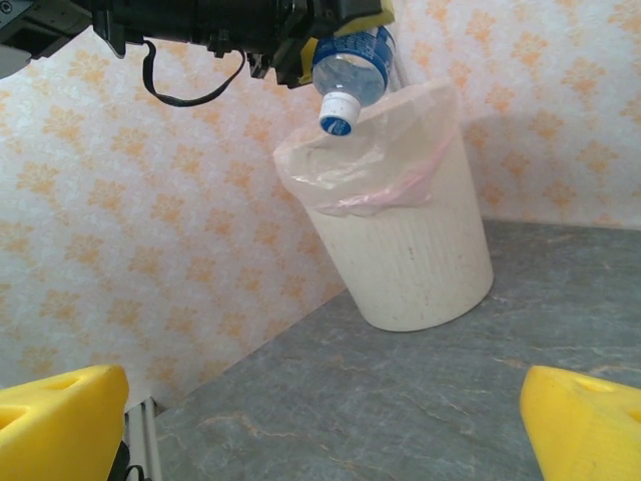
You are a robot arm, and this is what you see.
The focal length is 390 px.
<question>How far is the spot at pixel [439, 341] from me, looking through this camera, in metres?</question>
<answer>0.512</answer>
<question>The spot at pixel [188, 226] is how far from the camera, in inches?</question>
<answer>27.3</answer>
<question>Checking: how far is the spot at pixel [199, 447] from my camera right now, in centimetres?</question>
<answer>51.5</answer>
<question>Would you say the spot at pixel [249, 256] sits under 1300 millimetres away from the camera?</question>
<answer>Yes</answer>
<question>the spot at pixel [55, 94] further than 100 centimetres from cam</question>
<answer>No</answer>
